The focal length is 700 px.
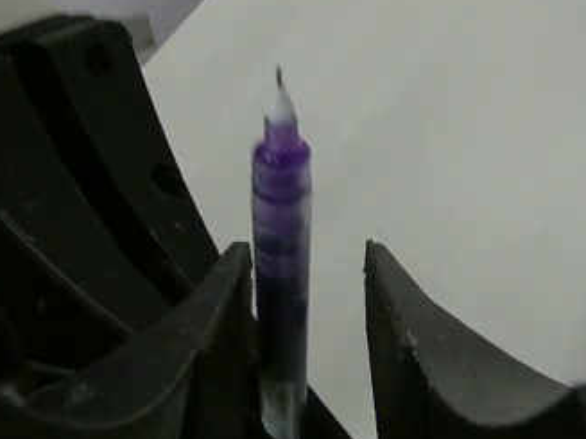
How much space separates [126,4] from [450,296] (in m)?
0.484

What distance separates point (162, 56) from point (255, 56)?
0.117 metres

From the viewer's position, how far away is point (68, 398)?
0.075m

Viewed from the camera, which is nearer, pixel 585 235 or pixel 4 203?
pixel 4 203

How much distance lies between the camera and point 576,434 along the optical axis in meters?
0.039

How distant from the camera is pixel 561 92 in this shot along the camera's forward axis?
0.464 meters

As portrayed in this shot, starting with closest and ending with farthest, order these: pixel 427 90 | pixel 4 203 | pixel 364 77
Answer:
pixel 4 203
pixel 427 90
pixel 364 77

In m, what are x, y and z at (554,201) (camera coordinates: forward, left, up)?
(0.428, -0.162, 0.011)

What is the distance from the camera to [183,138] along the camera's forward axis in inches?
24.18

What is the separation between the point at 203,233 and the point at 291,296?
0.154 ft

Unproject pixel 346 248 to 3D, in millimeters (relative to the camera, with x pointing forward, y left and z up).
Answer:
(482, -37, -19)

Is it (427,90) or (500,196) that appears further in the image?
(427,90)

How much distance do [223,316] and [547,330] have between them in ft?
1.081

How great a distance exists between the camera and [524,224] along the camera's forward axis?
0.431m

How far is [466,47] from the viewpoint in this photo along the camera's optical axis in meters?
0.520

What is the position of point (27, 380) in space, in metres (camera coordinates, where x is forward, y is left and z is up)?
(0.171, 0.063, -0.038)

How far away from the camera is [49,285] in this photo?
0.532 feet

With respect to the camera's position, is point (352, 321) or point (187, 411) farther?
point (352, 321)

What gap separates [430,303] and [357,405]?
1.075 ft

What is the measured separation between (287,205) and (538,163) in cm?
37.3

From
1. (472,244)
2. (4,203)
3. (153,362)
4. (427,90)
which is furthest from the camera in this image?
(427,90)

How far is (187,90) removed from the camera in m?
0.645

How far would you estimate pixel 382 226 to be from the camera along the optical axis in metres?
0.477
